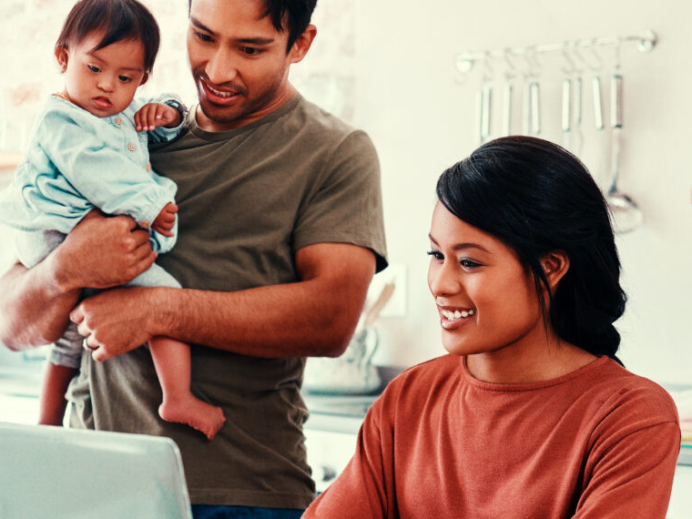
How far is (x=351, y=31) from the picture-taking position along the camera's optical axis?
318cm

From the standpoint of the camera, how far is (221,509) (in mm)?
1354

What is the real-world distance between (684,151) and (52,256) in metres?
1.63

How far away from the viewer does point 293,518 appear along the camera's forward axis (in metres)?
1.40

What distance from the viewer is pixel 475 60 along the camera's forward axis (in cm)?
290

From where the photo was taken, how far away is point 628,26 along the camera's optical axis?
105 inches

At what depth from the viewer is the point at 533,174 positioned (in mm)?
1183

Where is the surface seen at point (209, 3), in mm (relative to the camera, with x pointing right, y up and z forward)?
(-165, 310, 1383)

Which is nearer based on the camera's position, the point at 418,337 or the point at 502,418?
the point at 502,418

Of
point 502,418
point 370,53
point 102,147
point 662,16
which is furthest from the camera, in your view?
point 370,53

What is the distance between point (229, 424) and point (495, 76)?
1.71 meters

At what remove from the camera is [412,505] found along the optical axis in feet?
4.07

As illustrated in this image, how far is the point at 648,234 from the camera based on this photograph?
2.64 meters

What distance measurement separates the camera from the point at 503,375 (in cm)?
125

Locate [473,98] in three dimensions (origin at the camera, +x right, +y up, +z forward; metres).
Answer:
(0.32, 0.41, 2.91)

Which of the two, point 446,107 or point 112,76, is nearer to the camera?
point 112,76

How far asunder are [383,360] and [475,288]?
6.10 ft

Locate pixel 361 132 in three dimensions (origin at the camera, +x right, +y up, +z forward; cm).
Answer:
(2, 16, 147)

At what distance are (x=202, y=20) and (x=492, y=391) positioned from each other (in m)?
0.56

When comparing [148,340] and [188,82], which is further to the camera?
[188,82]

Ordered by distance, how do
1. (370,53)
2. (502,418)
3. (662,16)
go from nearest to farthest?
(502,418) → (662,16) → (370,53)

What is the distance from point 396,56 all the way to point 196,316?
185 cm

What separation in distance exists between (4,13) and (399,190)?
6.23ft
